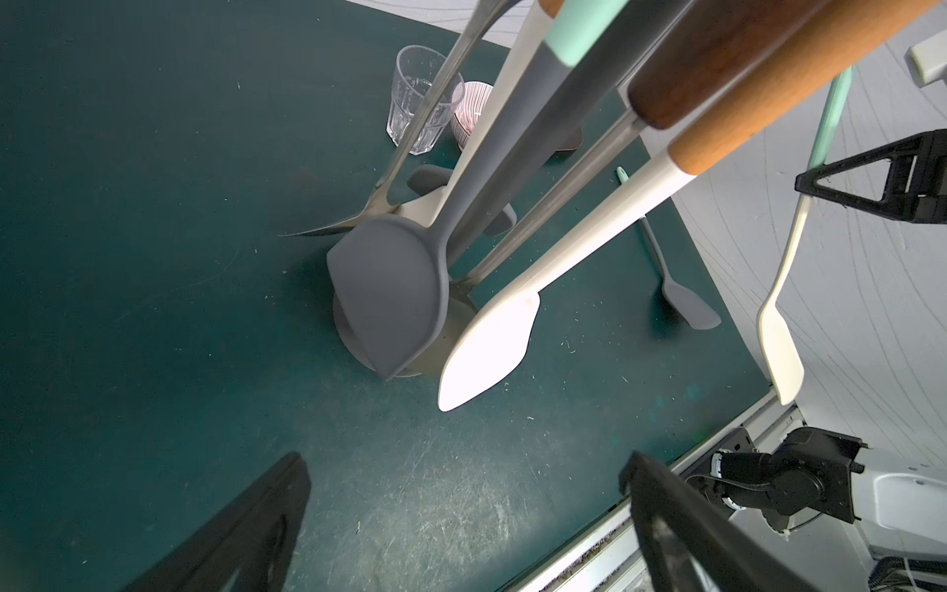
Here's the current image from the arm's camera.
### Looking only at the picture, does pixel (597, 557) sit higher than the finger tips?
No.

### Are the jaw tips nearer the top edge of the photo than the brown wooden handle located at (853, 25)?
No.

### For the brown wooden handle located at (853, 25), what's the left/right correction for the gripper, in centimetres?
Right by 8.1 cm.

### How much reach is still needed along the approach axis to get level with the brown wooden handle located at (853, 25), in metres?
0.022 m.

